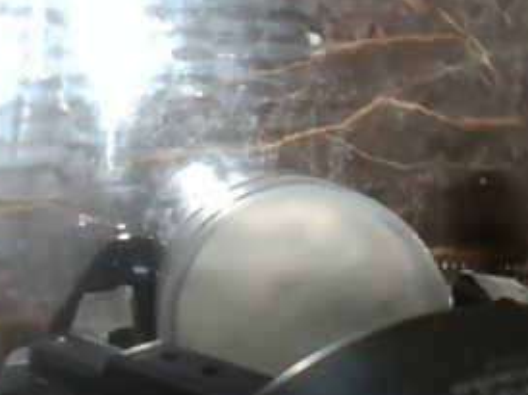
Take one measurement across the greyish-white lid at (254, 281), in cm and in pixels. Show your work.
Real size ~ 6.0 cm
Opposite edges: (159, 320), (402, 221)
Apparent size = sqrt((402 - 159)**2 + (320 - 221)**2) = 262 px
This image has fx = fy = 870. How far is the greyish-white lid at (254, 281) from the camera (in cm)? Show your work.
Distance from the camera = focal length * real size / apparent size = 870 * 6.0 / 262 = 19.9 cm
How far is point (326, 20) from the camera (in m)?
0.277
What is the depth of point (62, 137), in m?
0.273
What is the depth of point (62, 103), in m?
0.273
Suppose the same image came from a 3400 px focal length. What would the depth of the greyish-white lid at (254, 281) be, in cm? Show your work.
Distance from the camera = focal length * real size / apparent size = 3400 * 6.0 / 262 = 77.9 cm
